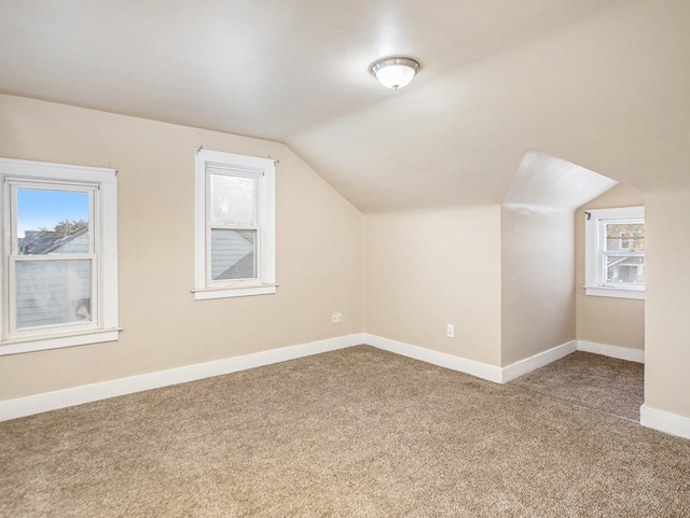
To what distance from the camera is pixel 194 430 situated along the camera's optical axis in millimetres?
2857

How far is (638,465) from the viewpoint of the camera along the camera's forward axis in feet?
7.81

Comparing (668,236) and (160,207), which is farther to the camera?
(160,207)

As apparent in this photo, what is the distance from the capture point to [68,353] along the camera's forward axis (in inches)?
129

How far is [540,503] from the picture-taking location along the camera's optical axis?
6.70ft

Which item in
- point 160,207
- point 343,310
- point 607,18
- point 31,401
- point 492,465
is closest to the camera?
point 607,18

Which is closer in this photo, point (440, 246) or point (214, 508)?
point (214, 508)

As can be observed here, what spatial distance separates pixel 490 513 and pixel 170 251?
10.3 feet

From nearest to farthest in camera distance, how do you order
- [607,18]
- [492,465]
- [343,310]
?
[607,18]
[492,465]
[343,310]

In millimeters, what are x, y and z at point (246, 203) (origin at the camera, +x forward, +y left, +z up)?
(4273, 1019, 579)

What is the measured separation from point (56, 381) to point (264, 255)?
2.05 metres

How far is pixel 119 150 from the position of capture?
136 inches

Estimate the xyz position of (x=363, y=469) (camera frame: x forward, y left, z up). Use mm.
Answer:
(2367, -108, -1203)

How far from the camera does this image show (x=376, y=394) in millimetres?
3498

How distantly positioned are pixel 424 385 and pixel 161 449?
2180 mm

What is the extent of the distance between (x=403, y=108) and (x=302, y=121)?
3.11 ft

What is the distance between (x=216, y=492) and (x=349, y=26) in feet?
8.08

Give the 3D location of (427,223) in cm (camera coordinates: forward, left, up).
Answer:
(442, -88, 38)

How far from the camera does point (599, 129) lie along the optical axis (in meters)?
2.57

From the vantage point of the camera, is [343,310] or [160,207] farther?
[343,310]

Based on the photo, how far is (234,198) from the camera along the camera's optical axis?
13.8 feet

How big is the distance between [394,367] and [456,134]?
92.8 inches

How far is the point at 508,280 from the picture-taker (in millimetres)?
3844
